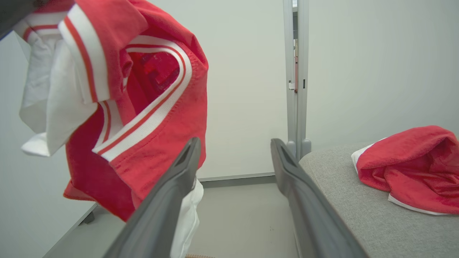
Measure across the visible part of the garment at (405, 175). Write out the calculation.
Real size ≈ 12.7 cm
Opposite edges: (405, 130), (405, 207)
Size in pixels = 207 - 130 = 77 px
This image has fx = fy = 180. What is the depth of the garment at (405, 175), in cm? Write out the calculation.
Distance from the camera = focal length × real size / size in pixels = 180 × 12.7 / 77 = 29.7 cm
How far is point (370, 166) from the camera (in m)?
0.311
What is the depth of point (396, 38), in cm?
60.4
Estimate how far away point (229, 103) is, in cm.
73.6
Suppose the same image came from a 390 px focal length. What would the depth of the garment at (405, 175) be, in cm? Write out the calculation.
Distance from the camera = focal length × real size / size in pixels = 390 × 12.7 / 77 = 64.3 cm
